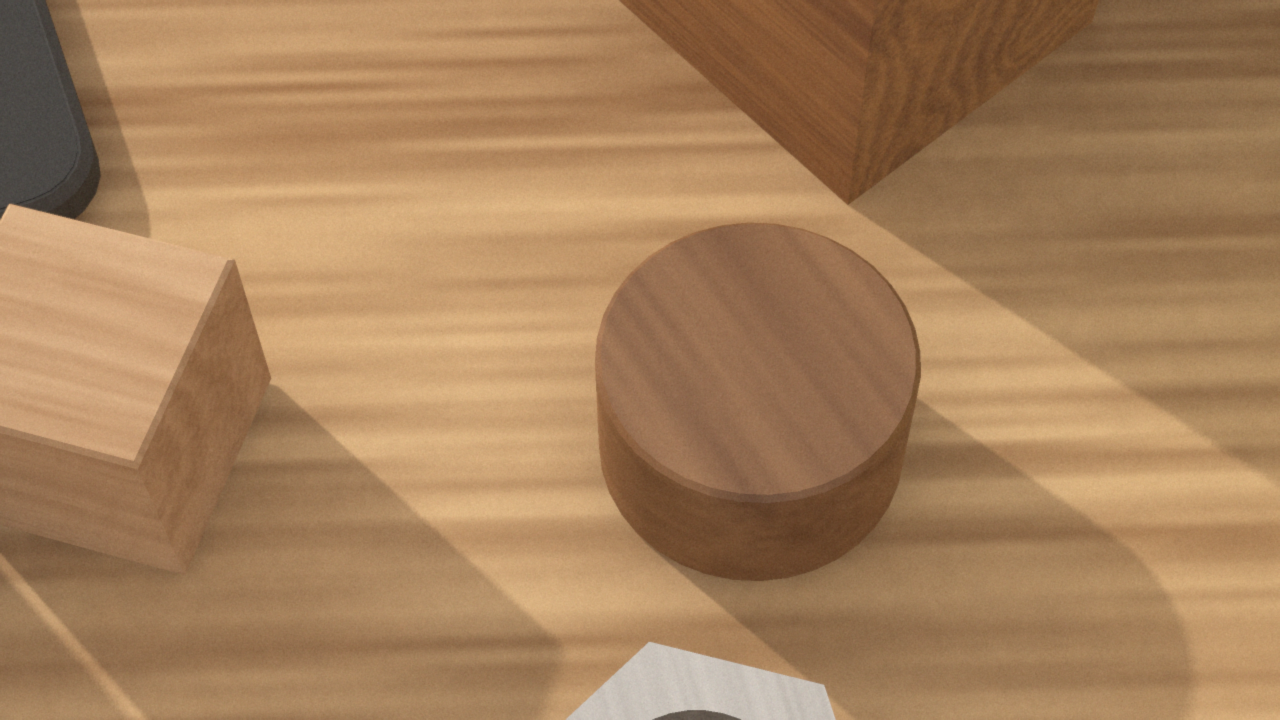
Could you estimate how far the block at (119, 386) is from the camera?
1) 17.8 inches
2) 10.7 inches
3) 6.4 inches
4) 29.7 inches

2

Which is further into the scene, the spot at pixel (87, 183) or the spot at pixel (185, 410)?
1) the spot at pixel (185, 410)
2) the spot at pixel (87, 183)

2

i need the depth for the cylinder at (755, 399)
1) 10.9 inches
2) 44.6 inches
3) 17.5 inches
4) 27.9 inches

1

